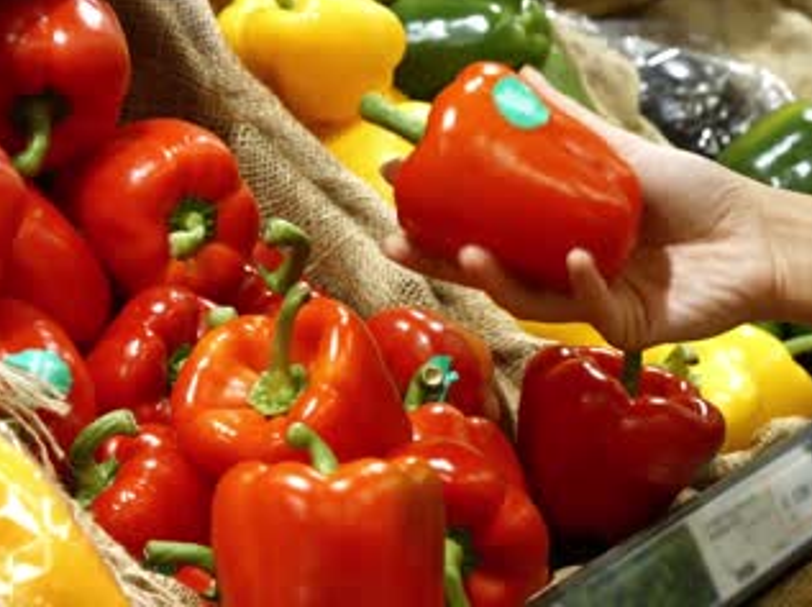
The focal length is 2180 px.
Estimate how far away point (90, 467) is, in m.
0.79
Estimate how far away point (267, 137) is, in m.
0.94
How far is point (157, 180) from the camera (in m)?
0.84
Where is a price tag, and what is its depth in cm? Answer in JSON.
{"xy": [764, 521], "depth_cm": 90.8}
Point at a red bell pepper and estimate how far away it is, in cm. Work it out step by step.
Pixel: (516, 180)
Edges: (423, 139), (636, 236)
Span in pixels = √((636 - 423)² + (236 - 139)²) = 234 px
Real span ≈ 8.6 cm
Distance = focal length × real span / span in pixels = 2180 × 8.6 / 234 = 80.1 cm
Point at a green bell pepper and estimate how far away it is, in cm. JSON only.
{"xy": [805, 157], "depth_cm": 120.1}
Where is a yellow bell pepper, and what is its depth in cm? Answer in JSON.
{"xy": [751, 375], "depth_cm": 102.4}
